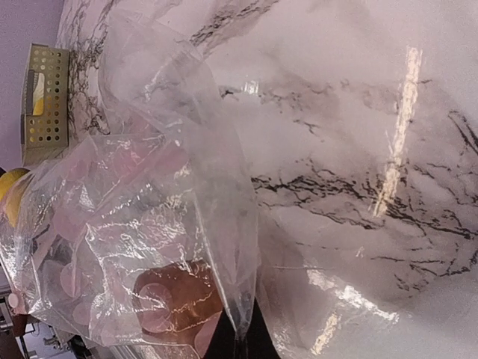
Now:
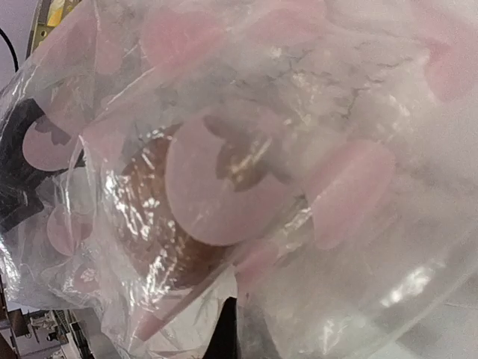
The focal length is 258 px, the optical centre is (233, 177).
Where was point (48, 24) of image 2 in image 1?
[34, 113]
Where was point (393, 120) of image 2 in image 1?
[210, 155]
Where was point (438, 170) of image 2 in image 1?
[238, 178]
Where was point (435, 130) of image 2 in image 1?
[231, 153]
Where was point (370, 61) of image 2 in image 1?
[196, 122]
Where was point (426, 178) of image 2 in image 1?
[233, 185]
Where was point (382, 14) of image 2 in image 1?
[198, 88]
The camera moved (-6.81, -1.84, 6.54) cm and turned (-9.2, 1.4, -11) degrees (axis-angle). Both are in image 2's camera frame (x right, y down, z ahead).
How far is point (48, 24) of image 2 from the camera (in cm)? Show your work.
Same point in image 1: (34, 113)
Lens distortion: too large to triangulate
Estimated depth ≈ 23.8 cm
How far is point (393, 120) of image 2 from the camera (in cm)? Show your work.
Same point in image 1: (210, 155)
Lens distortion: too large to triangulate
Estimated depth ≈ 7.8 cm
